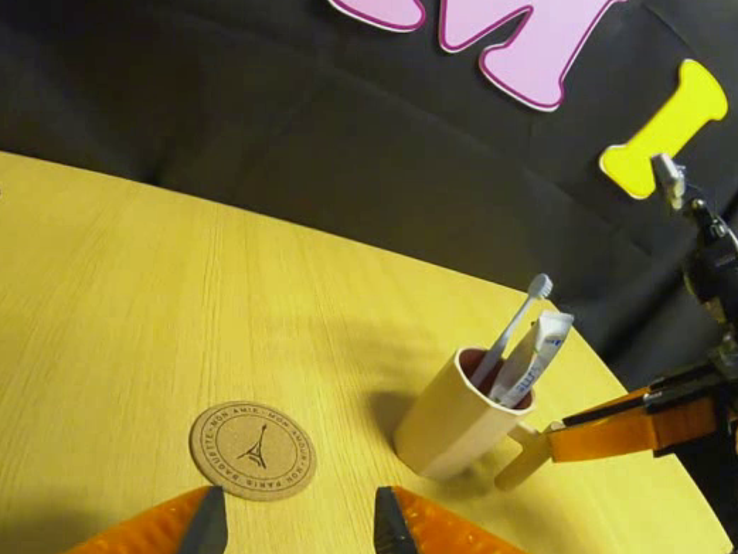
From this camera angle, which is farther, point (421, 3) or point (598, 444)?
point (421, 3)

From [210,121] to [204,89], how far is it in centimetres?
5.0

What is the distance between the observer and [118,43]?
0.39 meters

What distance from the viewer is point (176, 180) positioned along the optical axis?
57.4cm

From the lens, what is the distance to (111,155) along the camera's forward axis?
1.683 ft

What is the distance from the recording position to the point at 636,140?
25.46 inches

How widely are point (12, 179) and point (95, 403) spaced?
38.1 centimetres

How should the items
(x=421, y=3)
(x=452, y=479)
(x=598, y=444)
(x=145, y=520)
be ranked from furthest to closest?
(x=421, y=3) > (x=452, y=479) > (x=598, y=444) > (x=145, y=520)

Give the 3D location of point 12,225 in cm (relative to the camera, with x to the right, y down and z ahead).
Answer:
(-34.8, -6.2, 34.4)

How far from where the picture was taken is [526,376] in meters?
0.29

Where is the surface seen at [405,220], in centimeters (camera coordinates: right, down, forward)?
(5.9, -10.1, 70.5)

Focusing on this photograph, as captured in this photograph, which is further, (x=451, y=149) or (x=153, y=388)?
(x=451, y=149)

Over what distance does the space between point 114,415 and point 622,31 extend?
0.78 metres

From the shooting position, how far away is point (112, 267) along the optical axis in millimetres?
374

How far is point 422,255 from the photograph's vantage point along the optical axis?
2.538 feet

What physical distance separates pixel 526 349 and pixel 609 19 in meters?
0.55

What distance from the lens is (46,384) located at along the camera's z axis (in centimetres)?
23.0

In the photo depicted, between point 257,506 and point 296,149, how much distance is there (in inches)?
19.05

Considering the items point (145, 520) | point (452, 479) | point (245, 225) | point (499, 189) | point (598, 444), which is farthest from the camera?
point (499, 189)

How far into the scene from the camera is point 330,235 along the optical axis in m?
0.69

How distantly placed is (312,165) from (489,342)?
0.36m

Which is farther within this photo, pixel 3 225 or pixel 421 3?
pixel 421 3

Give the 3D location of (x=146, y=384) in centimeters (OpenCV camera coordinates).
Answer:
(-15.2, 8.5, 27.8)
